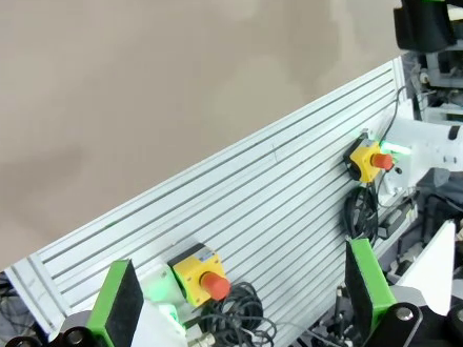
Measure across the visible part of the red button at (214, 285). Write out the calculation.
Actual size ≈ 5.2 cm
Opposite edges: (200, 278), (228, 293)
Size in the image = √((228 − 200)² + (293 − 278)²) = 32 px
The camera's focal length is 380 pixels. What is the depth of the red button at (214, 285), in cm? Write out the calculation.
Distance = focal length × actual size ÷ size in the image = 380 × 5.2 ÷ 32 = 61.8 cm
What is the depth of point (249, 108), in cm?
52.4
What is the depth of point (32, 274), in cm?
49.6
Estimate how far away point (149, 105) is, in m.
0.43
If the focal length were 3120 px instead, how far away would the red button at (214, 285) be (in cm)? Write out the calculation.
Distance = focal length × actual size ÷ size in the image = 3120 × 5.2 ÷ 32 = 507.0 cm
